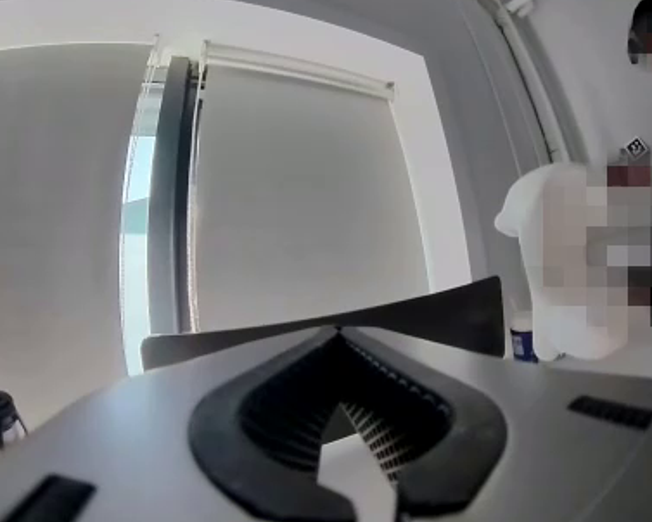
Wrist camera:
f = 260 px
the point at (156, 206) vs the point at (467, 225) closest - The point at (156, 206).
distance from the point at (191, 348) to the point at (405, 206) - 73 cm.
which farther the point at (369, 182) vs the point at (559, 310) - The point at (369, 182).
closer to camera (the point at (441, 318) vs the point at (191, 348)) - The point at (191, 348).
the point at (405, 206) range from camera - 84 cm.
